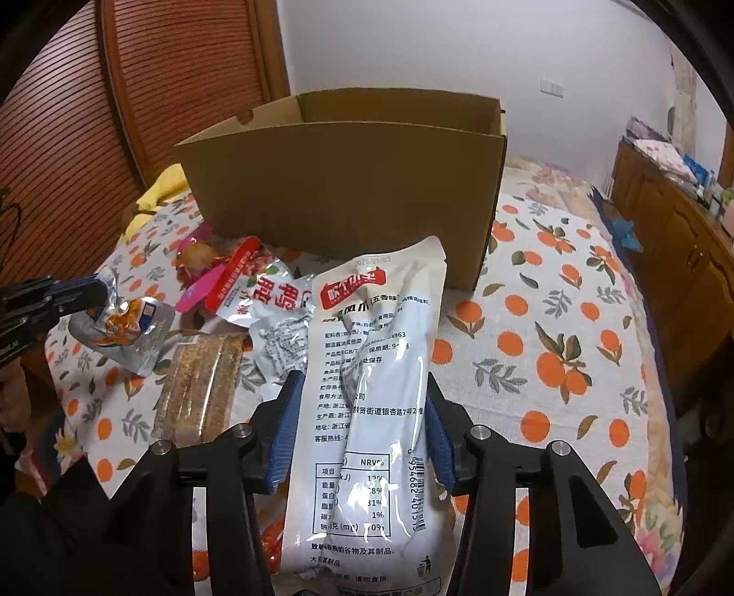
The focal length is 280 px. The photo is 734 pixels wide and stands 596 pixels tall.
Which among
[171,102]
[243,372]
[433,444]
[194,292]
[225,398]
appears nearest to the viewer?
[433,444]

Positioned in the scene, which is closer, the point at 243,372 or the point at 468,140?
the point at 468,140

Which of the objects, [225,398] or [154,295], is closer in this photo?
[225,398]

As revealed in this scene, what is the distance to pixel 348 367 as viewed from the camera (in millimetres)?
115

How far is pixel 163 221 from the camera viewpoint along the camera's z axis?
1.204 ft

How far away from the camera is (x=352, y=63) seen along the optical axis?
1483mm

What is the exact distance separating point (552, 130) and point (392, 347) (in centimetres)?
217.0

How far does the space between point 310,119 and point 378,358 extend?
0.42 m

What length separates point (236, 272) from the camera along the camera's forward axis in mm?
198

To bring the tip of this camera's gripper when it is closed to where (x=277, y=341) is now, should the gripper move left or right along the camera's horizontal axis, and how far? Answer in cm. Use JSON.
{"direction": "left", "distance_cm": 5.3}

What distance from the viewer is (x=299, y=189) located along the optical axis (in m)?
0.20

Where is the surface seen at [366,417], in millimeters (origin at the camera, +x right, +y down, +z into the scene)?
(2, 38, 88)

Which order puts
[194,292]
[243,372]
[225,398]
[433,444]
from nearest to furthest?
[433,444], [225,398], [243,372], [194,292]

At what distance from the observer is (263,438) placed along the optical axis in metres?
0.08

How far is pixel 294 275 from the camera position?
0.24m

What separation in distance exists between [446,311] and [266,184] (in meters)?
0.17

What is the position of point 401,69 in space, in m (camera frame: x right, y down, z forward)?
(0.289, -1.610, 1.434)

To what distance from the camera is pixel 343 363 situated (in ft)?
0.40

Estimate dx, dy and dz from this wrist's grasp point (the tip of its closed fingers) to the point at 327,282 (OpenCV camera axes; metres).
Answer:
(-0.019, -0.049, 0.029)

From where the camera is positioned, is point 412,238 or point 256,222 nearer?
point 412,238

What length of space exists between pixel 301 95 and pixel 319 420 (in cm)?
44.9

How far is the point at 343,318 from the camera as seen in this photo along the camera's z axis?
0.448 feet

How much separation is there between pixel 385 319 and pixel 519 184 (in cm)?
113.8

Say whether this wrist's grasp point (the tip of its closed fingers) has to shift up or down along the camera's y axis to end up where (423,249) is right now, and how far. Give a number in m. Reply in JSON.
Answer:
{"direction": "up", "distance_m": 0.066}

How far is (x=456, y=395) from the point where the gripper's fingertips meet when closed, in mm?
66

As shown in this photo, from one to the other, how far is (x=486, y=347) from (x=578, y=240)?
0.21 m

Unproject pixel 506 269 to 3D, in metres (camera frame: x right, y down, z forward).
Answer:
(0.129, -0.030, 0.223)
